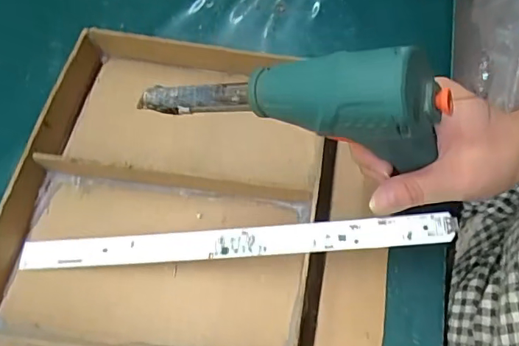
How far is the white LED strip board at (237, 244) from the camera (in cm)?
30.6
